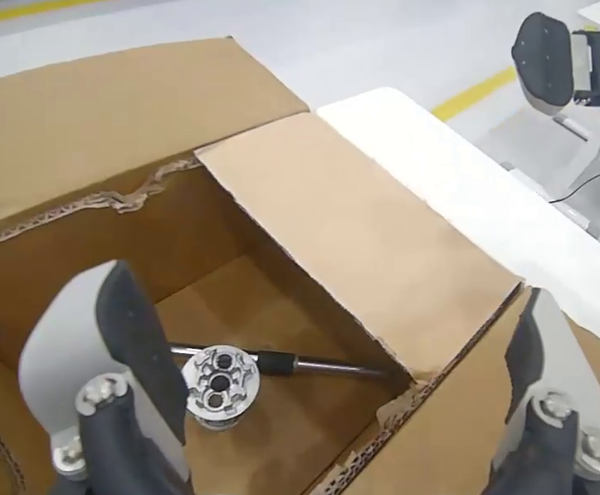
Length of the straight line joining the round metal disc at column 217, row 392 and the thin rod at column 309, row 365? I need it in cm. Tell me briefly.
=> I get 9.2 centimetres.
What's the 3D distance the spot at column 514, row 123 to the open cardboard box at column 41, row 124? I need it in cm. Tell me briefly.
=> That's roughly 227.1 centimetres.
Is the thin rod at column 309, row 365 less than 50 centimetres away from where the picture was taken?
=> yes
